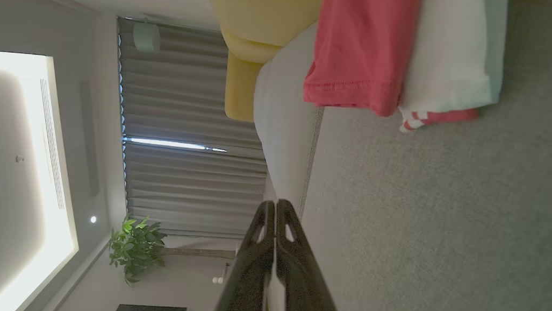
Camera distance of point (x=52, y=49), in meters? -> 2.614 meters
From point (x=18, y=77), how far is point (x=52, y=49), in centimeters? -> 45.6 centimeters
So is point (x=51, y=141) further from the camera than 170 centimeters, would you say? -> yes
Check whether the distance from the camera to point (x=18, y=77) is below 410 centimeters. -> yes
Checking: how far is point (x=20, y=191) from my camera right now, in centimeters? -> 241.4 centimeters
